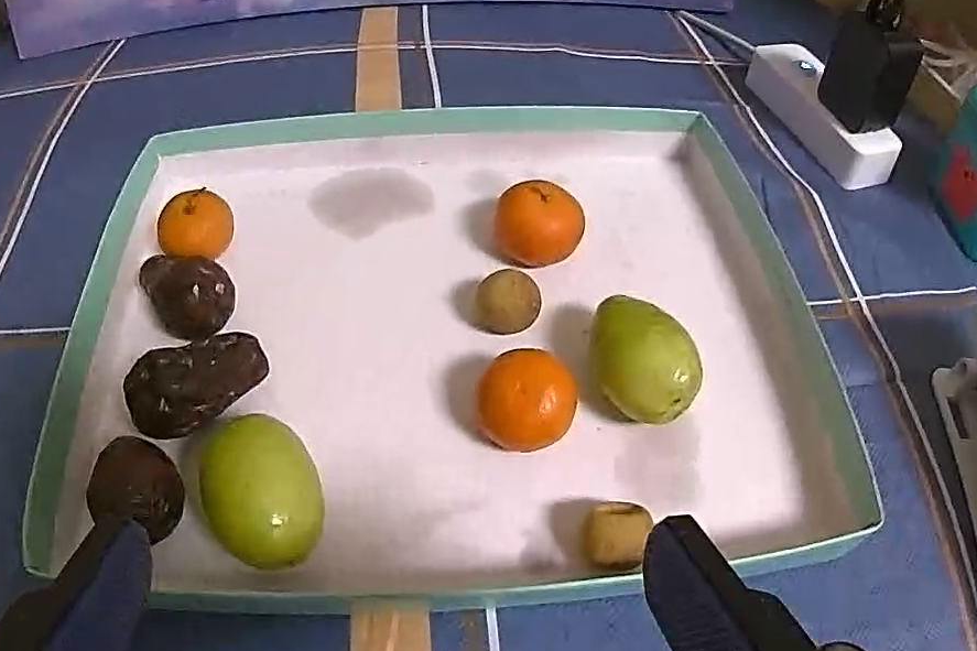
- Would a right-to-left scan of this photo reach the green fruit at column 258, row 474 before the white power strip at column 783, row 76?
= no
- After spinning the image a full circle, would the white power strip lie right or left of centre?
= right
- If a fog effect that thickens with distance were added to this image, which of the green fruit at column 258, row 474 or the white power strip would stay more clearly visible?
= the green fruit
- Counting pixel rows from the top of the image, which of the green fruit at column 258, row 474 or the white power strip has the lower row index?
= the white power strip
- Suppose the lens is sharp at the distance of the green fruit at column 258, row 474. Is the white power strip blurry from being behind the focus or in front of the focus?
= behind the focus
